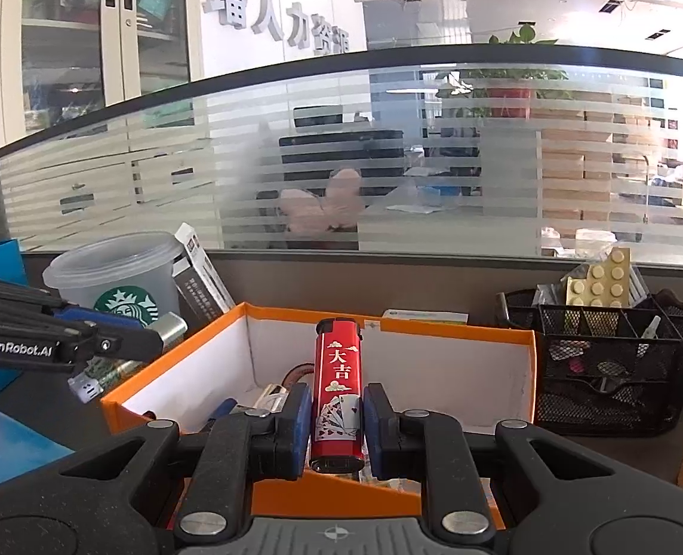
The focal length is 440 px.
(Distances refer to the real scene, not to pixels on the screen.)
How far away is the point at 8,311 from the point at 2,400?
0.48 m

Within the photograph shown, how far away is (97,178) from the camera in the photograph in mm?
613

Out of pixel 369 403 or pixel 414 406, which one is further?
pixel 414 406

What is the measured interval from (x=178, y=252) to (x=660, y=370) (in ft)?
1.61

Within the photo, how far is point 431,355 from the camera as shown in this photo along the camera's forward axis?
39.1 centimetres

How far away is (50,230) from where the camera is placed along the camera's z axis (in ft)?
2.29

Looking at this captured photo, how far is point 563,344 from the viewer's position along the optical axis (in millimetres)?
362

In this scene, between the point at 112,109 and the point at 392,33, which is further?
the point at 392,33

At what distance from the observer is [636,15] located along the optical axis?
12.219ft

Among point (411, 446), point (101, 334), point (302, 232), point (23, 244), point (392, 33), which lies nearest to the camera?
point (411, 446)

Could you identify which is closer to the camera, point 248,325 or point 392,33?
point 248,325

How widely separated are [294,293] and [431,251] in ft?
0.58

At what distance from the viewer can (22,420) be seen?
0.43 meters

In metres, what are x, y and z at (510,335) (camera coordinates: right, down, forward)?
(0.143, 0.048, 0.355)

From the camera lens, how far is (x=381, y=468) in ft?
0.31

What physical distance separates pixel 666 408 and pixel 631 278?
14.0 centimetres

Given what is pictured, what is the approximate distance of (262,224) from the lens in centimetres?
54.2

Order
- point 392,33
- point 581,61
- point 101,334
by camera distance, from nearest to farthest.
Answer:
point 101,334
point 581,61
point 392,33

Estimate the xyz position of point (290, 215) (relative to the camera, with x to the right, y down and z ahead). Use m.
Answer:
(-0.060, -0.073, 0.525)

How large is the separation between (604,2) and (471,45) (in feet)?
17.57

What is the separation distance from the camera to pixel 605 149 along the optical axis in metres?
0.38

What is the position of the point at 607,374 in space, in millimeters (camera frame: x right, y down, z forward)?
(242, 86, 346)

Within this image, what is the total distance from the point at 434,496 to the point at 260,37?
302.7cm
